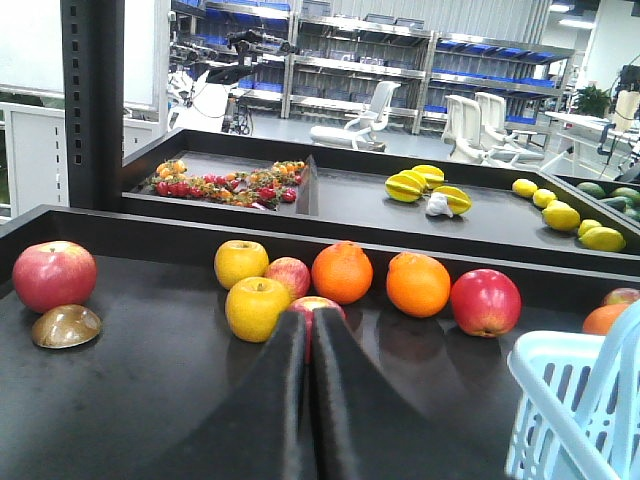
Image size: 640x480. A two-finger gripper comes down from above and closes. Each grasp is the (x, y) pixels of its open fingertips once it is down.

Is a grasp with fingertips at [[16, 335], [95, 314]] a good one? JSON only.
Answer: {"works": false, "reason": "slips"}

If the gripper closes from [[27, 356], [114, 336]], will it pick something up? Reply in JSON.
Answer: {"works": false, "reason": "slips"}

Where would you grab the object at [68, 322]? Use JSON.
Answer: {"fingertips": [[24, 342], [107, 323]]}

